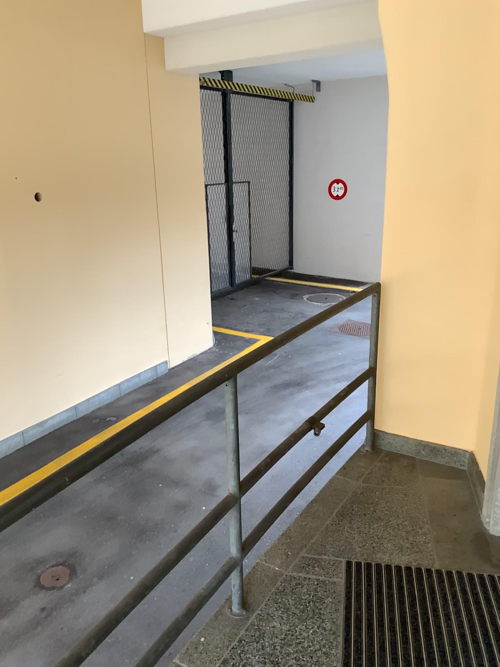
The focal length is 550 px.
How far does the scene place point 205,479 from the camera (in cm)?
444

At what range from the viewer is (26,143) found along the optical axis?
183 inches

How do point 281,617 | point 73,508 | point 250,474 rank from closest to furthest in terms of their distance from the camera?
point 250,474, point 281,617, point 73,508

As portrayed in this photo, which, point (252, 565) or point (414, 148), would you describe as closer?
point (252, 565)

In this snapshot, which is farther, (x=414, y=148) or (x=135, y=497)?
(x=135, y=497)

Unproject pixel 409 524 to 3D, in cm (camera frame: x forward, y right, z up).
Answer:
(243, 70, -87)

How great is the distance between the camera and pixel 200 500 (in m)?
4.15

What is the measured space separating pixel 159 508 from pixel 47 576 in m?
0.89

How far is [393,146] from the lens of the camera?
2668 millimetres

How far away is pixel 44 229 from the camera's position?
16.1ft

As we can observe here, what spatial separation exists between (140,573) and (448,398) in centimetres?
213

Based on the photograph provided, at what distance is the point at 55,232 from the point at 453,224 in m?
3.61

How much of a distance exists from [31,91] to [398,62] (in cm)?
332

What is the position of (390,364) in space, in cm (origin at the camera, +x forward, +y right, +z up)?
(294, 75, -20)

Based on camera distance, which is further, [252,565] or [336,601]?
[252,565]

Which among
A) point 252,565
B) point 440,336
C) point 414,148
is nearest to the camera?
point 252,565

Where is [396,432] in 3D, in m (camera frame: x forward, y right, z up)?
(3.04, 0.81, -0.58)

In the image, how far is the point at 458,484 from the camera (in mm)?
2705

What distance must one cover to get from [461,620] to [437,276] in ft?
4.95

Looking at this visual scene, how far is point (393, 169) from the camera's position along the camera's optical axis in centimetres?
270

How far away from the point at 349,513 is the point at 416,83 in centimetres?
198

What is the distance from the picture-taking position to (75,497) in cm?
423

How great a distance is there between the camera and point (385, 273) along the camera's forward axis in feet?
9.28
